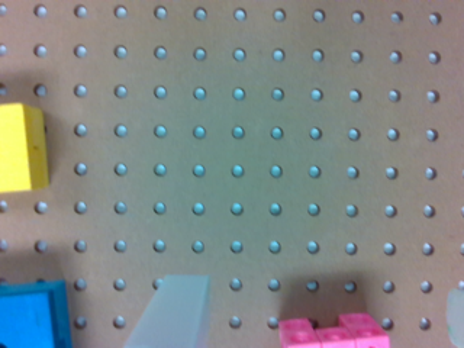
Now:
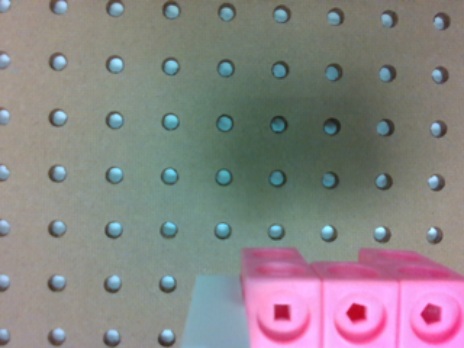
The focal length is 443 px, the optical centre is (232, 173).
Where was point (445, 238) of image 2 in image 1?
[434, 328]
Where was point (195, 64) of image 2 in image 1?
[253, 207]
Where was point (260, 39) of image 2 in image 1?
[299, 189]
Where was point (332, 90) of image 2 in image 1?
[351, 224]
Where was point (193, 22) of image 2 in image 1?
[252, 178]
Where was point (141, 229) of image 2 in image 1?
[216, 324]
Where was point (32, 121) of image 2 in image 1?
[142, 249]
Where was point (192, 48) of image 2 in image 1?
[251, 196]
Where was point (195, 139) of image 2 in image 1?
[254, 260]
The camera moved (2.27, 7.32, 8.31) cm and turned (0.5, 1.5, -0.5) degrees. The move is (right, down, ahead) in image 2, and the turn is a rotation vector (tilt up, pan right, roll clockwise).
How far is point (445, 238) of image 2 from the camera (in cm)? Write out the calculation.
Match in image 1: (434, 328)
Lens distortion: small
Corrected for the turn = (434, 328) rotated by (-0.5, -1.5, 0.5) degrees = (419, 332)
Disparity in y = 332 - 238 = 94 px
Pixels from centre = 332 - 173 = 159 px
Depth = (focal length * move down - pixels from centre * move ahead) / disparity = (443 * 7.32 - 159 * 8.31) / 94 = (3242.76 - 1321.29) / 94 = 1921.47 / 94 = 20.4 cm
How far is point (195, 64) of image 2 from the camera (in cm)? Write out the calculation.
Match in image 1: (253, 207)
Lens distortion: small
Corrected for the turn = (253, 207) rotated by (-0.5, -1.5, 0.5) degrees = (241, 211)
Disparity in y = 211 - 64 = 147 px
Pixels from centre = 211 - 173 = 38 px
Depth = (focal length * move down - pixels from centre * move ahead) / disparity = (443 * 7.32 - 38 * 8.31) / 147 = (3242.76 - 315.78) / 147 = 2926.98 / 147 = 19.9 cm
